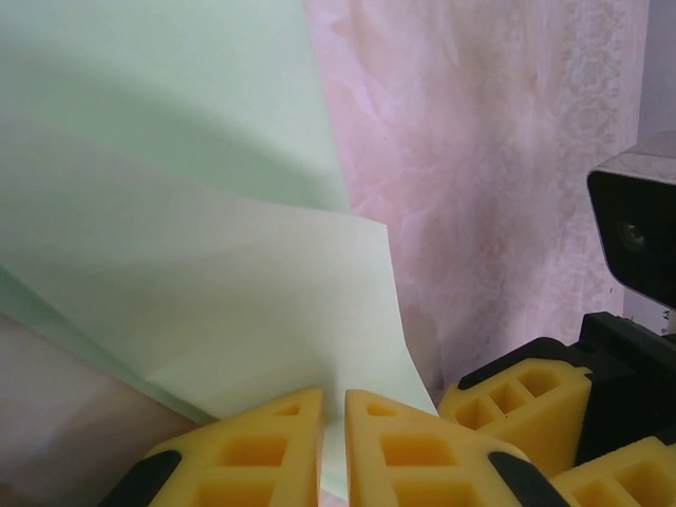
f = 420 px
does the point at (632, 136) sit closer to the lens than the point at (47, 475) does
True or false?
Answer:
False.
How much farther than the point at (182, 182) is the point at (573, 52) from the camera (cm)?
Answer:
17.5
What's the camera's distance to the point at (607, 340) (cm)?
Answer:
12.4
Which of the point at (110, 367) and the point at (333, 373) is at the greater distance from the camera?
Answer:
point at (333, 373)
